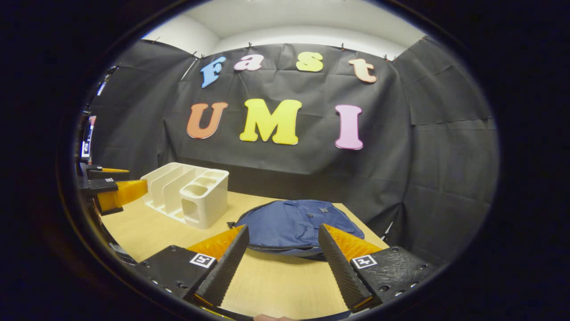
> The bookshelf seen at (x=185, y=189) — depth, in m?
Approx. 0.414 metres.
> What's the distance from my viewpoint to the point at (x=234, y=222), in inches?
Approx. 19.8 inches.
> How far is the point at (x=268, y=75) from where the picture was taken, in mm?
Approx. 815 millimetres.
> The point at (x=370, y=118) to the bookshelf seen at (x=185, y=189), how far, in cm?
Approx. 105.0 centimetres.
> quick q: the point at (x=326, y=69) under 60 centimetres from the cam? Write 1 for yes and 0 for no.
0
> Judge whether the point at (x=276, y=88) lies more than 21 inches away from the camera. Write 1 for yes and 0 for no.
1
